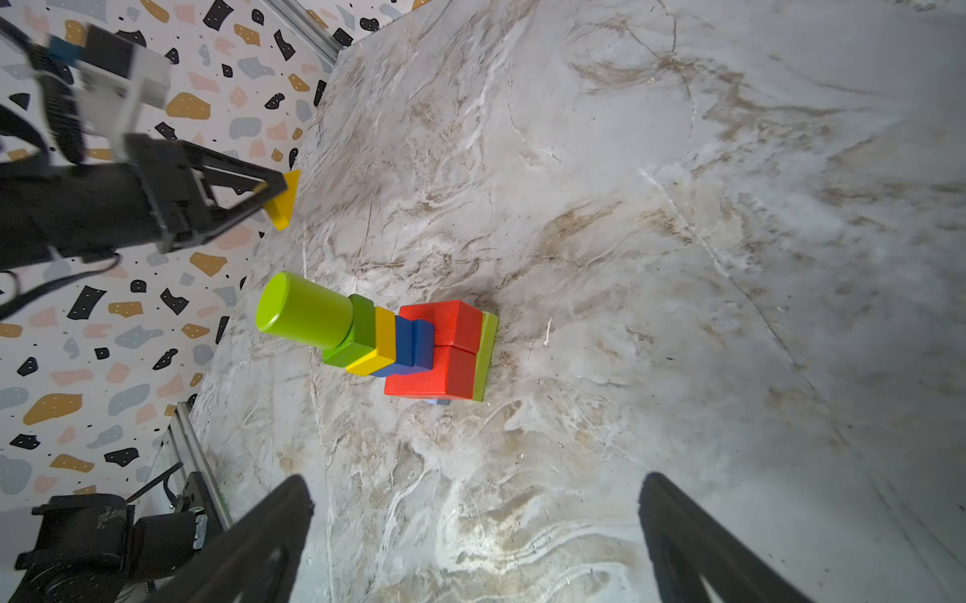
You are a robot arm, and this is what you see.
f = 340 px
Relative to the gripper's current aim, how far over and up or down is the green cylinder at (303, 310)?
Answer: Adjust 81 mm to the left and 9 mm up.
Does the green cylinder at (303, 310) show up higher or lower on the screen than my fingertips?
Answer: The green cylinder at (303, 310) is higher in the image.
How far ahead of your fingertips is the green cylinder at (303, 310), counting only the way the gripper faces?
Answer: It's 83 mm.
